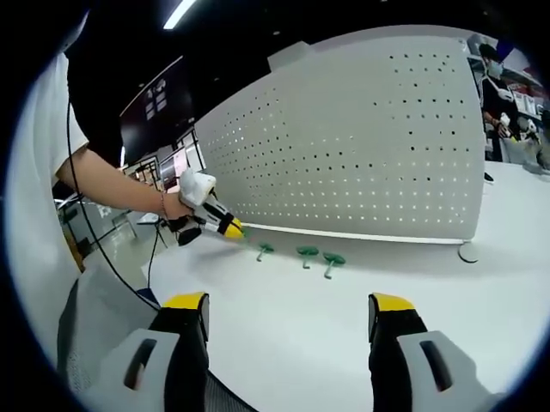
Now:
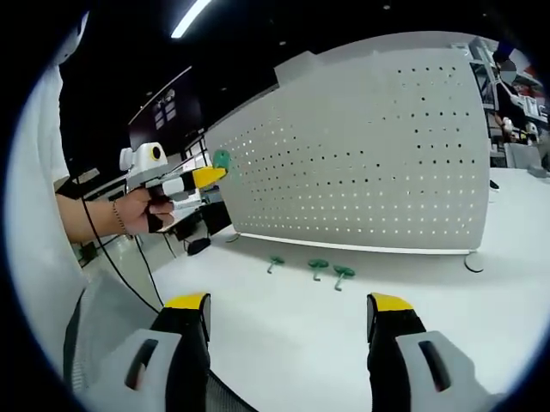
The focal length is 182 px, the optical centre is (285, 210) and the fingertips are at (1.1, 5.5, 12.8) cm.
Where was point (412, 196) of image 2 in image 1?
[405, 183]
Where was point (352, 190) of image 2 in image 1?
[343, 177]
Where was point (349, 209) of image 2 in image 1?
[339, 196]
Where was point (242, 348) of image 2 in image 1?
[234, 339]
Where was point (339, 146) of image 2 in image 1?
[330, 131]
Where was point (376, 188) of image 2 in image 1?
[367, 174]
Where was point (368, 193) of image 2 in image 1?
[358, 179]
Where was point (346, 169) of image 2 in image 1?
[337, 156]
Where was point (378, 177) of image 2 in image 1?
[369, 163]
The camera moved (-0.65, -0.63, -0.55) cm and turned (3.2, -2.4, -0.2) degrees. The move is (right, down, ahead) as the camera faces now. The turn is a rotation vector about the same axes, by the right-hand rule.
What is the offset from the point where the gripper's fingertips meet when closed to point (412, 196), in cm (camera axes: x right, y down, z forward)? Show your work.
Match in image 1: (405, 183)
Lens distortion: too large to triangulate
Depth by eye: about 25.9 cm
Right of the camera: about 22.1 cm
Down from the camera: about -2.4 cm
Offset = (right, down, depth) - fingertips = (22.1, -2.4, 25.9) - (1.1, 5.5, 12.8) = (21.0, -7.9, 13.1) cm
Between the fingers? no
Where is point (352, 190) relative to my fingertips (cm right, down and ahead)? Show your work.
Match in image 1: (343, 177)
Lens distortion: small
Corrected for the turn = (343, 177) rotated by (-3.2, 2.4, 0.2) degrees = (351, 187)
Disparity in y = 187 - 190 = -3 px, too small to triangulate
Depth by eye: about 32.7 cm
Right of the camera: about 12.8 cm
Down from the camera: about -3.8 cm
Offset = (right, down, depth) - fingertips = (12.8, -3.8, 32.7) - (1.1, 5.5, 12.8) = (11.7, -9.3, 19.9) cm
Between the fingers? no
